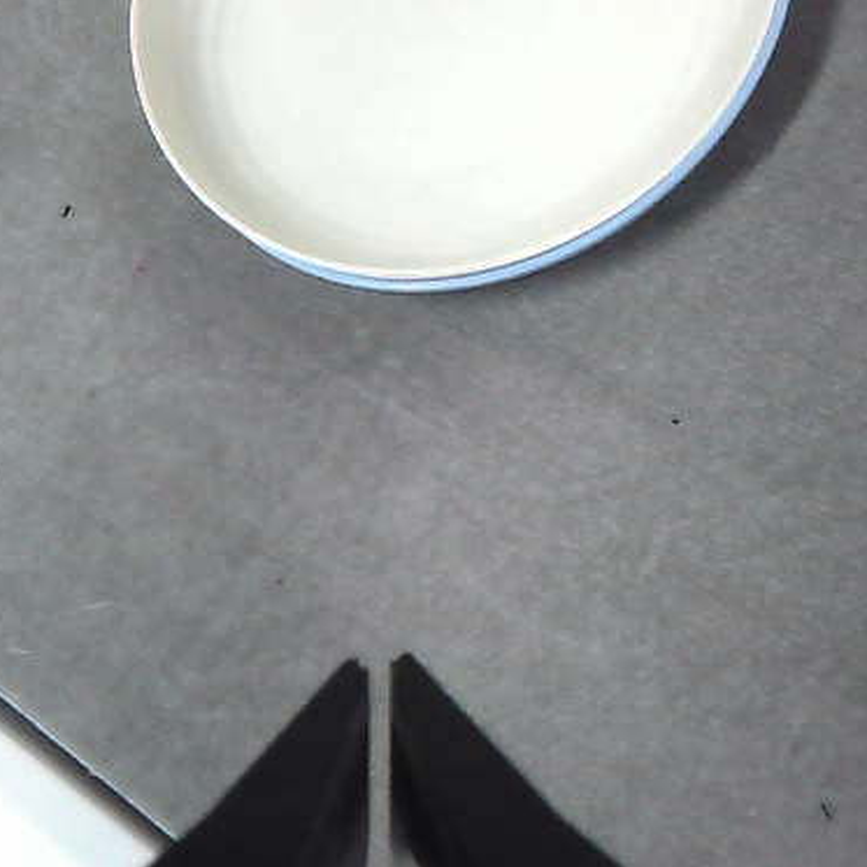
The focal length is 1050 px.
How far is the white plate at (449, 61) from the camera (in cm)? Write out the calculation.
True span ~ 19.1 cm
Edge pixels: (138, 89), (754, 89)
Span in the image = 754 - 138 = 616 px
Distance = focal length * true span / span in the image = 1050 * 19.1 / 616 = 32.6 cm
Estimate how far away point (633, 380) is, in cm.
30.2
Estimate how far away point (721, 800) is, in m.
0.268
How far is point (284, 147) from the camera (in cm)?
35.5
